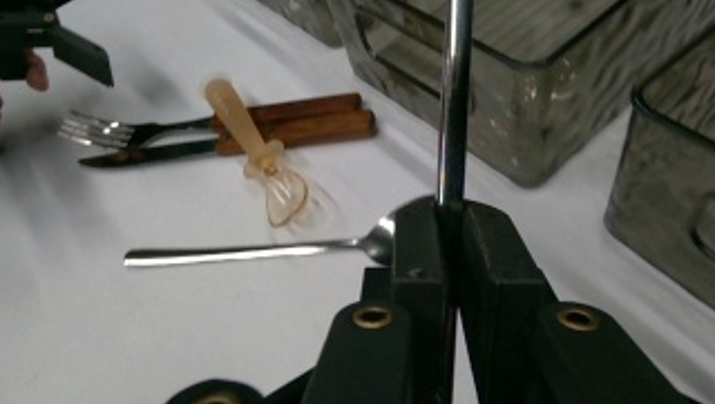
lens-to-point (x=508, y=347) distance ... 7.3 cm
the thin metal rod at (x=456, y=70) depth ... 9.6 cm
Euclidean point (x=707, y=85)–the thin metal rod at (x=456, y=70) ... 14.5 cm
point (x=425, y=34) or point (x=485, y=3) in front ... point (x=425, y=34)
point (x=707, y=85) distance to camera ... 18.0 cm
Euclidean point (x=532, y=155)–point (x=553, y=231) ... 3.5 cm
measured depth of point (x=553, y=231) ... 21.1 cm
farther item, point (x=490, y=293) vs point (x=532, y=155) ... point (x=532, y=155)
